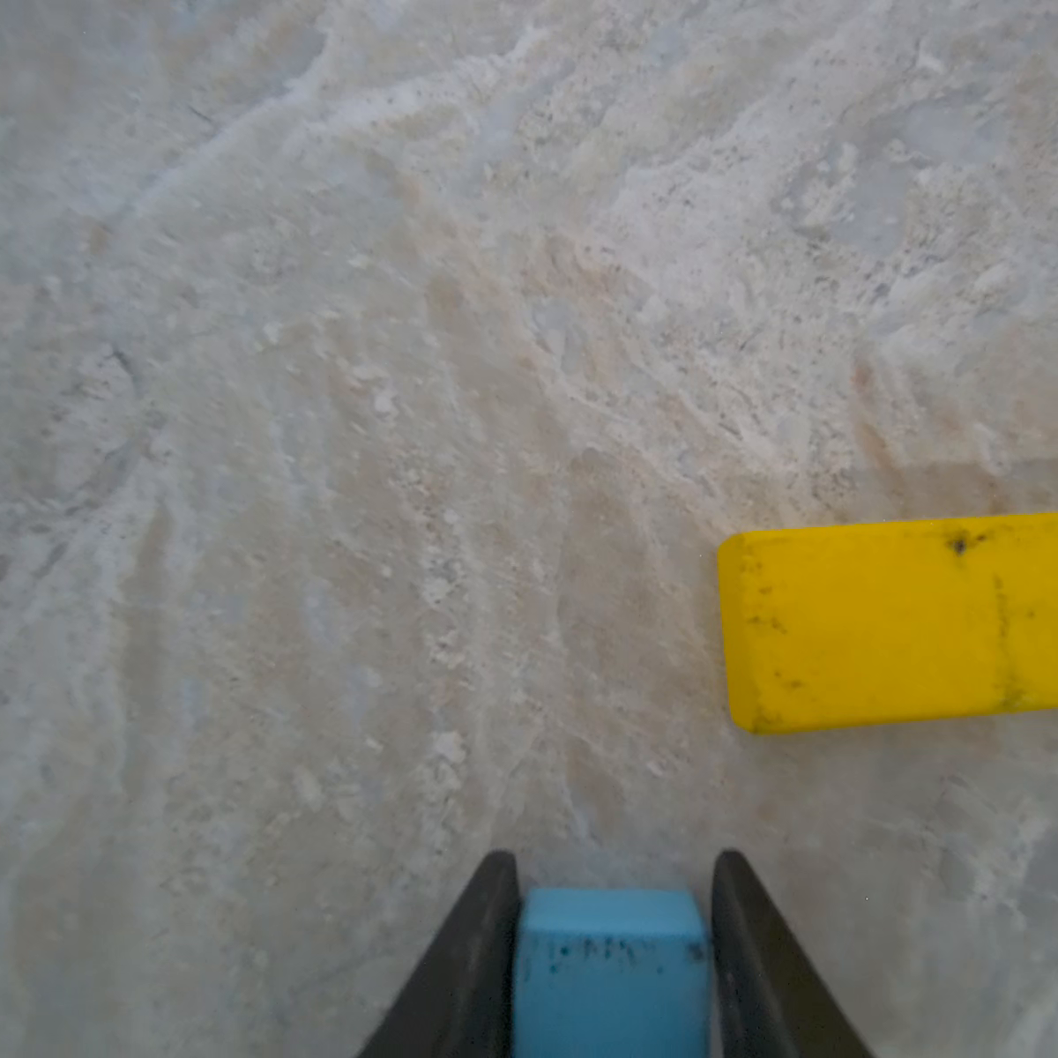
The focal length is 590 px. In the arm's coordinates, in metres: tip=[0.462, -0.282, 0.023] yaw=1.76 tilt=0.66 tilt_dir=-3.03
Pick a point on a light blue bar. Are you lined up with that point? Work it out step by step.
Light blue bar: pixel (611, 970)
Spot straight below the gripper: (618, 874)
Error right in the image ≈ -0.001 m
Error up in the image ≈ -0.007 m
Image right, in the arm's axes = (cos(yaw), sin(yaw)) = (cos(1.76), sin(1.76)) = (-0.188, 0.982)
Image up, in the arm's axes = (-sin(yaw), cos(yaw)) = (-0.982, -0.188)
Move = error right × image right + error up × image up = -0.001 × (-0.188, 0.982) + (-0.007) × (-0.982, -0.188) = (0.007, 0.000) m
Target = tip + move = (0.462, -0.282) + (0.007, 0.000) = (0.469, -0.282) m
Distance to move = √(0.007² + 0.000²) = 0.007 m
Lined up (within 0.02 m)? 0.007 < 0.02, so yes
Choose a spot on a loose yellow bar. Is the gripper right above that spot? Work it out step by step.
Loose yellow bar: pixel (1005, 613)
Spot straight below the gripper: (618, 874)
Error right in the image ≈ 0.062 m
Error up in the image ≈ 0.038 m
Image right, in the arm's axes = (cos(yaw), sin(yaw)) = (cos(1.76), sin(1.76)) = (-0.188, 0.982)
Image up, in the arm's axes = (-sin(yaw), cos(yaw)) = (-0.982, -0.188)
Move = error right × image right + error up × image up = 0.062 × (-0.188, 0.982) + 0.038 × (-0.982, -0.188) = (-0.049, 0.054) m
Target = tip + move = (0.462, -0.282) + (-0.049, 0.054) = (0.413, -0.228) m
Distance to move = √((-0.049)² + 0.054²) = 0.073 m
Lined up (within 0.02 m)? 0.073 ≥ 0.02, so no
